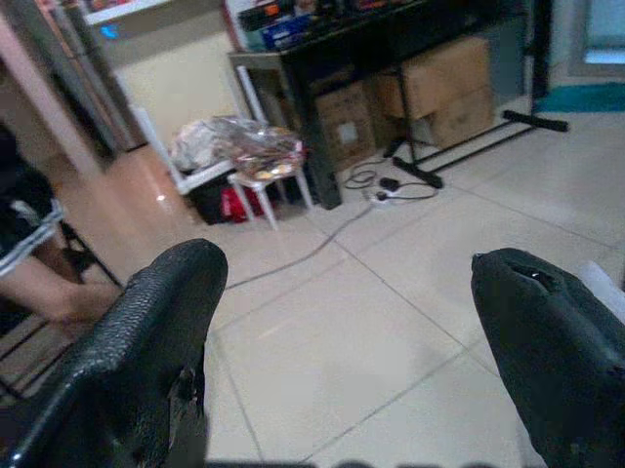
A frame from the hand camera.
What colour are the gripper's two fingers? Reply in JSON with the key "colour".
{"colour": "black"}
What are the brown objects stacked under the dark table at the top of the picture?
Cardboard boxes
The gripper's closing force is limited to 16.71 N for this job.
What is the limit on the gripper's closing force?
16.71 N
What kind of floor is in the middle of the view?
Pale, shiny floor tiles
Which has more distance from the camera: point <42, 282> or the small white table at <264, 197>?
The small white table at <264, 197>.
